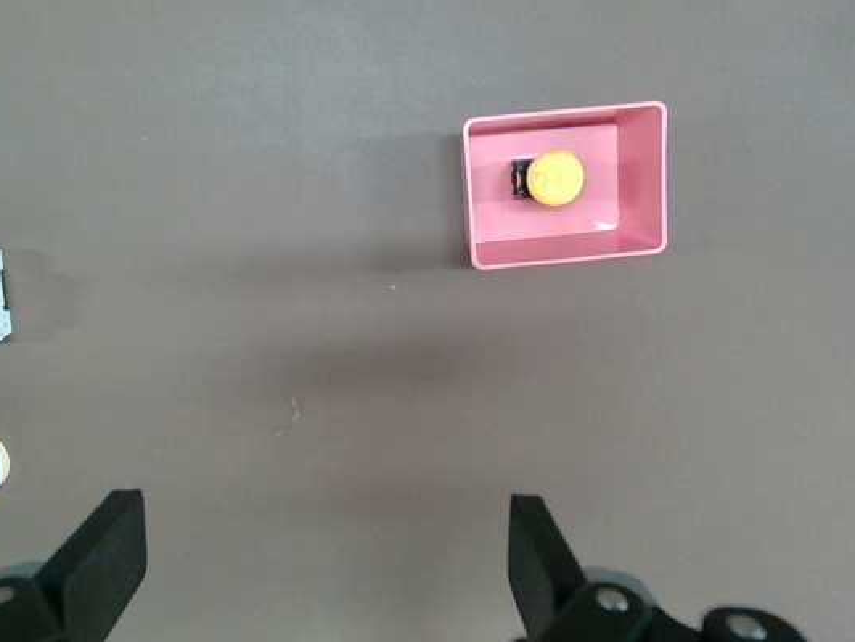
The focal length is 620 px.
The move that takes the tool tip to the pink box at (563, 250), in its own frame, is 6.3 inches right, 1.9 inches up and 12.8 inches forward.
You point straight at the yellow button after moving 5.5 inches right and 4.0 inches up.
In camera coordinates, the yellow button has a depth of 16.9 inches.
